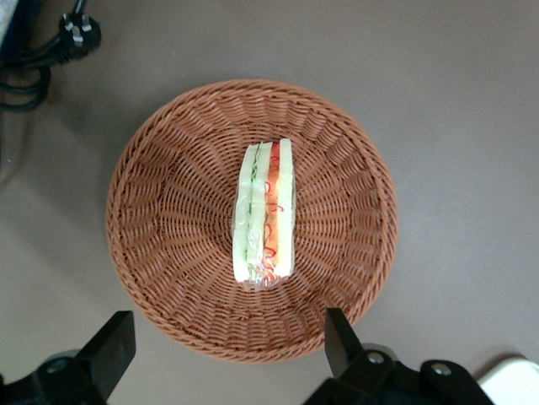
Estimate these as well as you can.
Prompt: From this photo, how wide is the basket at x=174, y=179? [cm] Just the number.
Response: 28.8

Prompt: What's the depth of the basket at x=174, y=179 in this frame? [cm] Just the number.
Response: 36.1

